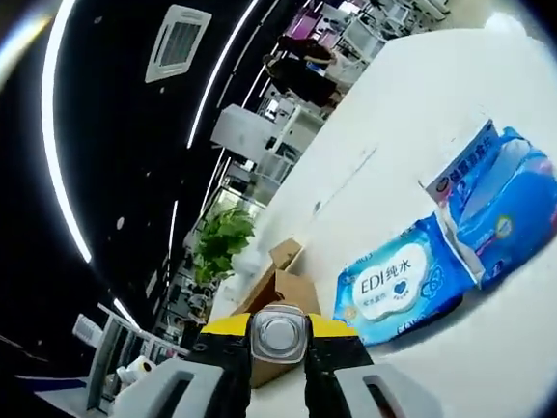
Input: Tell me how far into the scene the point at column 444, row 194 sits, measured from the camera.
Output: I'd estimate 0.165 metres.
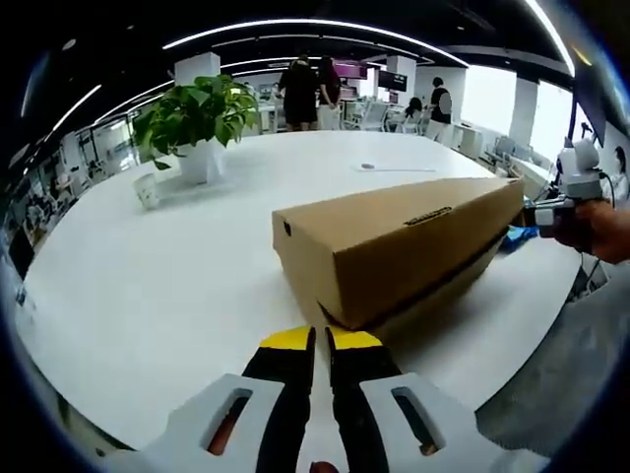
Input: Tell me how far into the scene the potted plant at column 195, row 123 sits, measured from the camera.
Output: I'd estimate 0.360 metres.
